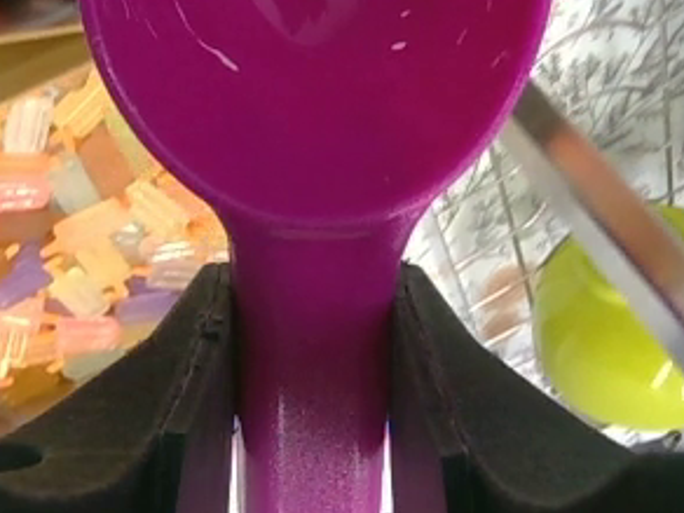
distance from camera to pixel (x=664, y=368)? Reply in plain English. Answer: About 39.0 centimeters from the camera.
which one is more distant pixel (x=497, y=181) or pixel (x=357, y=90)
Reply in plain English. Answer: Pixel (x=497, y=181) is deeper.
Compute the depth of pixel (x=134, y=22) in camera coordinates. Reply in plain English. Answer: Roughly 10.7 centimeters.
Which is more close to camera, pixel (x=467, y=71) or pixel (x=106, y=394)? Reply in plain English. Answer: Pixel (x=106, y=394) is nearer the lens.
